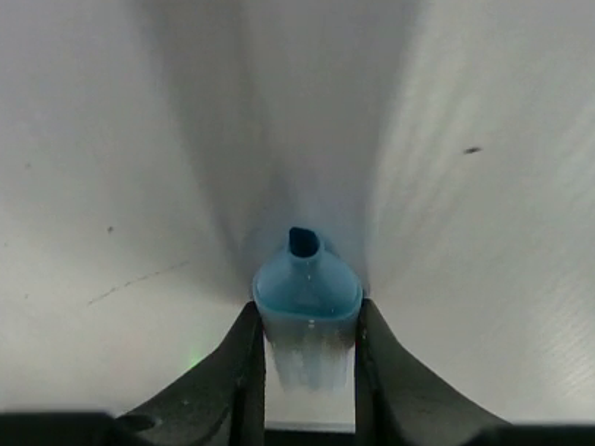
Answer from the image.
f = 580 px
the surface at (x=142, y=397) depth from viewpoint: 0.256 metres
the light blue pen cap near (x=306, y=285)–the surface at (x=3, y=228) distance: 0.067 metres
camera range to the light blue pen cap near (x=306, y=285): 0.127 metres
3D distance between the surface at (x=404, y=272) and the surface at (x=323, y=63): 0.068 metres
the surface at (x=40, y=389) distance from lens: 0.253 metres
